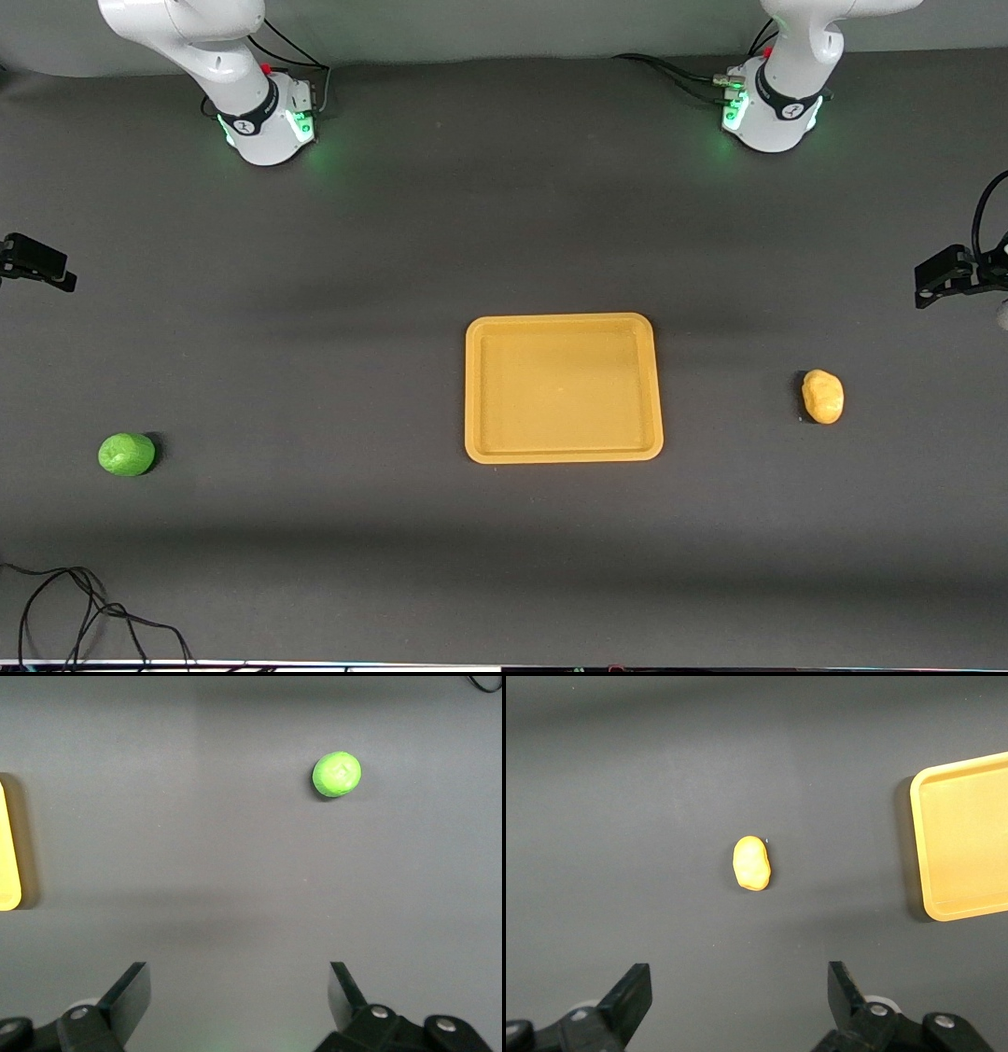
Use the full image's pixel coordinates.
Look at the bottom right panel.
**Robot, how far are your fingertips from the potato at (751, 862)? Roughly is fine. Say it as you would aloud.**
thirteen inches

